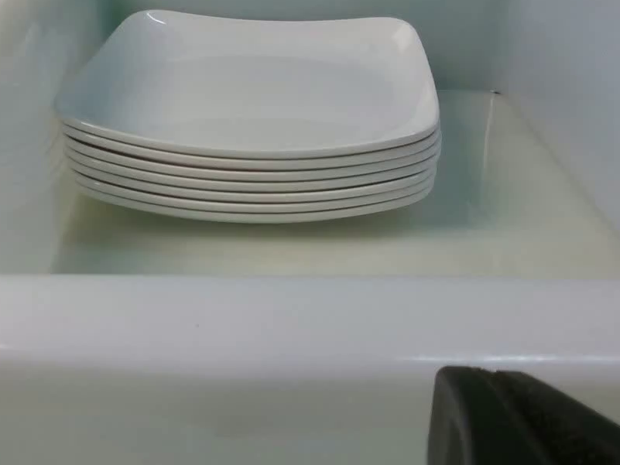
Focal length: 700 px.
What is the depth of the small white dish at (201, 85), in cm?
43.6
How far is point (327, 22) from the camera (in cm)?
55.9
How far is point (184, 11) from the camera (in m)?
0.58
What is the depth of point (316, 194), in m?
0.39
